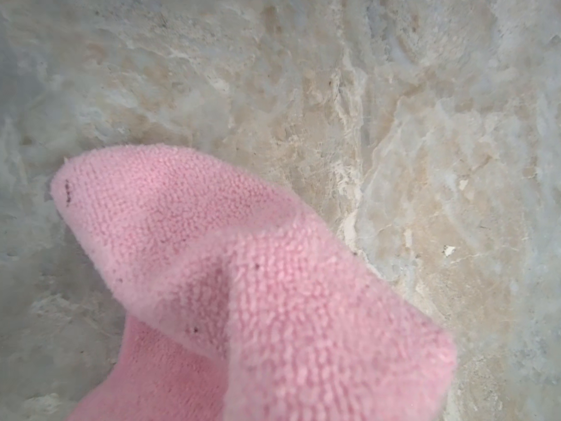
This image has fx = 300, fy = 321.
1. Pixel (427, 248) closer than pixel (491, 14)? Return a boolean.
true
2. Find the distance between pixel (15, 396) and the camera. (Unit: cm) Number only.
13.7
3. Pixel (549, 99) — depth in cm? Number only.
22.3
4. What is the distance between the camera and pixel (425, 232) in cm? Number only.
18.9
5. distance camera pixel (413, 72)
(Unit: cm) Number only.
20.1
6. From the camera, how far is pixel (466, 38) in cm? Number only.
21.4
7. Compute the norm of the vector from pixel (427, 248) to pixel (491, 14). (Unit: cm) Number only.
17.1
